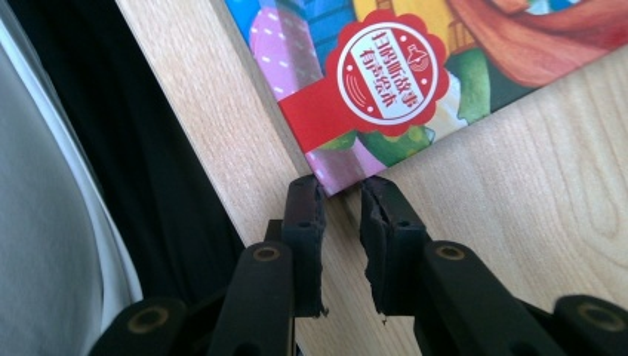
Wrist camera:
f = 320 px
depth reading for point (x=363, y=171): 9 cm
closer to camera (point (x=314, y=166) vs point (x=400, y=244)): Point (x=400, y=244)
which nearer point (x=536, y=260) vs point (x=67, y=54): Point (x=536, y=260)
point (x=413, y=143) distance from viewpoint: 10 cm
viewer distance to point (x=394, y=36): 9 cm
